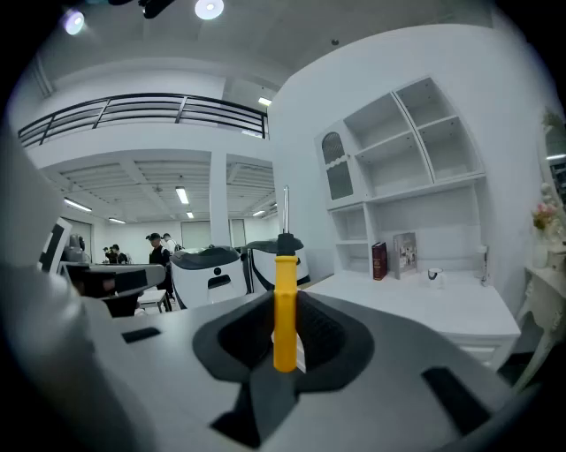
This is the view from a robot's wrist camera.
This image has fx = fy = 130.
Input: Tell me if pixel x=179, y=178 is nearer to the camera than 100 cm.
Output: No.
Input: Farther one, pixel x=168, y=153 or pixel x=407, y=196?
Output: Looks like pixel x=168, y=153.
Input: Compared with pixel x=210, y=152, is pixel x=193, y=225 farther from the camera?
Output: Yes.
